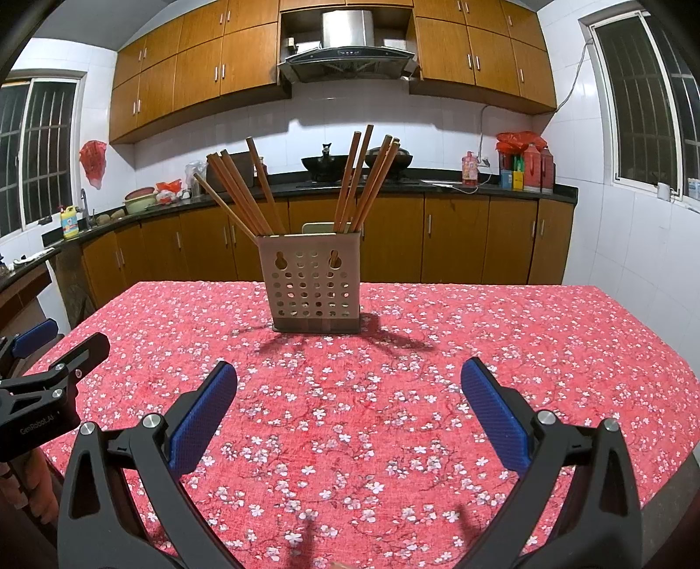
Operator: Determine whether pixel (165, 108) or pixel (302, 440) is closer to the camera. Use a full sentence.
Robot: Between pixel (165, 108) and pixel (302, 440), the one closer to the camera is pixel (302, 440).
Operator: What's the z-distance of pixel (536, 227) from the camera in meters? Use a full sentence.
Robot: The depth of pixel (536, 227) is 1.45m.
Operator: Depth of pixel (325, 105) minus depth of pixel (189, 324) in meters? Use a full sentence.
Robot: The additional distance from the camera to pixel (325, 105), beyond pixel (189, 324), is 1.31m.
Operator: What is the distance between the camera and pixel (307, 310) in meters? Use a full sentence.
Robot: The camera's distance to pixel (307, 310) comes out to 0.37m.
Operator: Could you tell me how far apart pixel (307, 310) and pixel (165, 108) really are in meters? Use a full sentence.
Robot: The distance from pixel (307, 310) to pixel (165, 108) is 2.12m.
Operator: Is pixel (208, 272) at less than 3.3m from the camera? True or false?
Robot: true
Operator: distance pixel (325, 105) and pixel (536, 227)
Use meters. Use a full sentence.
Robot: The actual distance between pixel (325, 105) and pixel (536, 227) is close to 1.74m.
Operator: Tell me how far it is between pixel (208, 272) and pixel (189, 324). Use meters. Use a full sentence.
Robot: From pixel (208, 272) to pixel (189, 324) it is 1.39m.
